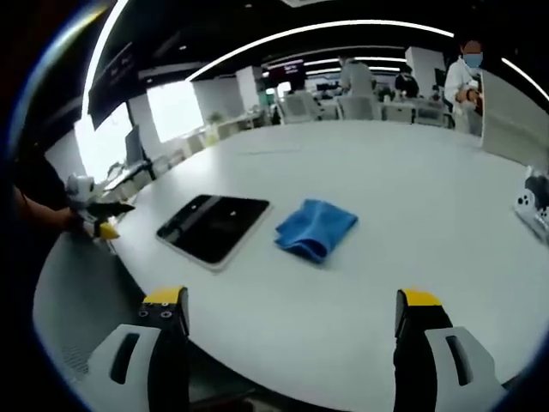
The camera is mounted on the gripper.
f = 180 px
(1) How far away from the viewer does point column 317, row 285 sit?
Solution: Around 7.2 inches
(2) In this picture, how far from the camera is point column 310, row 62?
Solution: Around 176.0 inches
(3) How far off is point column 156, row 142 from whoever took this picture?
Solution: Around 144.0 inches
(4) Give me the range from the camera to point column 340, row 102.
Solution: Around 64.3 inches
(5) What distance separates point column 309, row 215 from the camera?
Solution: Around 10.6 inches
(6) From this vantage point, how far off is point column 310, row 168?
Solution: Around 17.2 inches
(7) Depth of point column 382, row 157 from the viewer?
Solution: Around 16.8 inches
